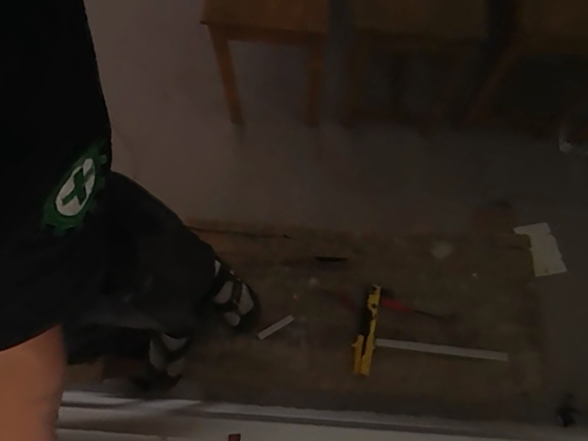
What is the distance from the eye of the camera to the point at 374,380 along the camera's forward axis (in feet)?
3.81

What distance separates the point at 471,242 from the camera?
1.25 m

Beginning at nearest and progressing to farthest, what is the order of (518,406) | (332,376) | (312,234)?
(332,376) < (312,234) < (518,406)

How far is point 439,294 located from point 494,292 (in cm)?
16.8

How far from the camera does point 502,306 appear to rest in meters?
1.23

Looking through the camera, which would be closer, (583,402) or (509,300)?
(509,300)

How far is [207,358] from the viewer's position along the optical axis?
46.73 inches

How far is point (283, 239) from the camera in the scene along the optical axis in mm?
1312

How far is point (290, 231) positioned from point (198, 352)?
0.44 metres

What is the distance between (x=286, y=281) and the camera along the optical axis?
124.1cm

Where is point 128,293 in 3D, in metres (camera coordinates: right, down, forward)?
(-0.188, 0.082, 0.485)

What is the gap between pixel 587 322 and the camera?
1895 millimetres

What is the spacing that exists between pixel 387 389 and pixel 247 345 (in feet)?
1.31

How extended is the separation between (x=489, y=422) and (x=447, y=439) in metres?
0.55

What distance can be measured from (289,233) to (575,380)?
1.52 m

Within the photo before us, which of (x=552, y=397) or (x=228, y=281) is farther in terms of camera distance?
(x=552, y=397)

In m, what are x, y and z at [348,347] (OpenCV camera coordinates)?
(0.147, 0.347, 1.167)

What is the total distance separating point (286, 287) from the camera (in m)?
1.24

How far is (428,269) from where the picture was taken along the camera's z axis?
1.23 m

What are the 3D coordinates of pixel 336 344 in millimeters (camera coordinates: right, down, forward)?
(117, 340, 1173)

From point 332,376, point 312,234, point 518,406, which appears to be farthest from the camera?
point 518,406

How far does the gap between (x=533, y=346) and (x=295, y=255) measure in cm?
70.5

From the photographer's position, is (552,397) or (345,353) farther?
(552,397)
